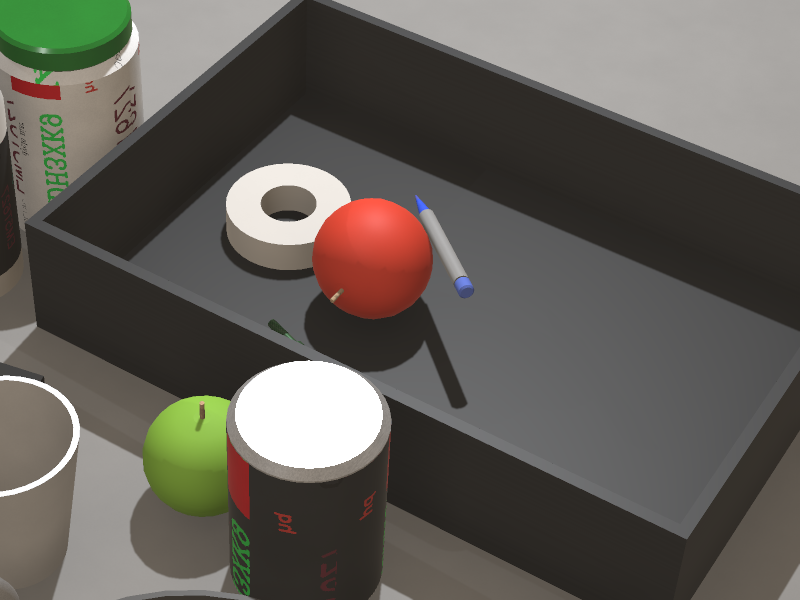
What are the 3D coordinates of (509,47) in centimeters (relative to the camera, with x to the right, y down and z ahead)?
(7.1, -16.5, 125.8)

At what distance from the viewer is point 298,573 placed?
2.895ft

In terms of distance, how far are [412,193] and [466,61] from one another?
0.278ft

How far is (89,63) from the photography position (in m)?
1.01

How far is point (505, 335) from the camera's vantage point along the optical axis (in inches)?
41.65

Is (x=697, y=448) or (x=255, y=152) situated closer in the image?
(x=697, y=448)

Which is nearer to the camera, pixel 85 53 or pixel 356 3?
pixel 85 53

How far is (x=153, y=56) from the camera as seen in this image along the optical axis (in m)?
1.23

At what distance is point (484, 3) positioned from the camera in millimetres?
1293

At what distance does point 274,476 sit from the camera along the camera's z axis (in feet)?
2.76

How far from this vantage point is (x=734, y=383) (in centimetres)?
103.9

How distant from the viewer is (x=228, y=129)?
1139mm

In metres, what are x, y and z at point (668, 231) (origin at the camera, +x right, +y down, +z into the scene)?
(0.155, -0.039, 1.111)

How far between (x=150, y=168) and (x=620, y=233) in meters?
0.27

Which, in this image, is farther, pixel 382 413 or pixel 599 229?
pixel 599 229

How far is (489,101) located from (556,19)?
17.9 cm

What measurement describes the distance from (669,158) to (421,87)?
16.2cm
